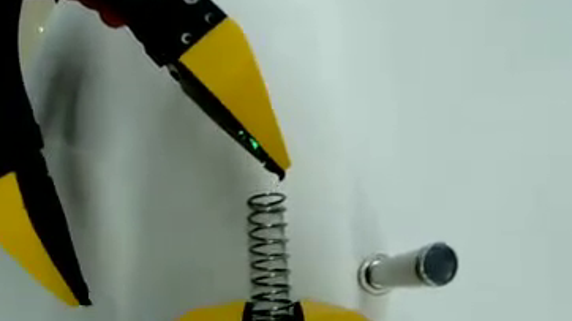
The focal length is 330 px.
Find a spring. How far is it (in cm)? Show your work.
Location: (266, 206)
Endpoints: (250, 260), (288, 258)
Span in the image = √((288 - 250)² + (260 - 258)²) = 38 px
Actual span ≈ 1.5 cm
Distance = focal length · actual span / span in the image = 330 · 1.5 / 38 = 13.0 cm
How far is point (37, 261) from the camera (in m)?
0.076
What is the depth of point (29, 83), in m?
0.170
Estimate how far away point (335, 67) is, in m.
0.167
